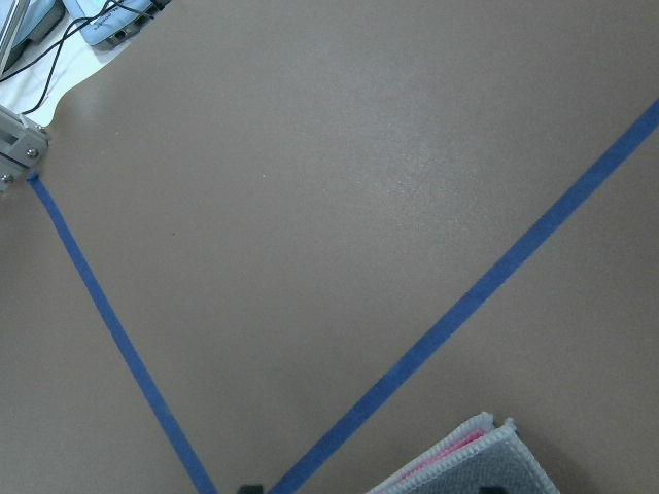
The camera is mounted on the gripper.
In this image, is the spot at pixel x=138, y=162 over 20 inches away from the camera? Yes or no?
No.
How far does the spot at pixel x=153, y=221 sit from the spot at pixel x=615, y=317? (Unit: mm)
305 millimetres.
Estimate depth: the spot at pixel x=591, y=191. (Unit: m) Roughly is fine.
0.25 metres.
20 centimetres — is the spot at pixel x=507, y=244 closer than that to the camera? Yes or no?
No.
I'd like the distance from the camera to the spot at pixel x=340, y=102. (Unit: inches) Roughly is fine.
13 inches.
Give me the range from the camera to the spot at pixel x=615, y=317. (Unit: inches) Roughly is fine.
9 inches.
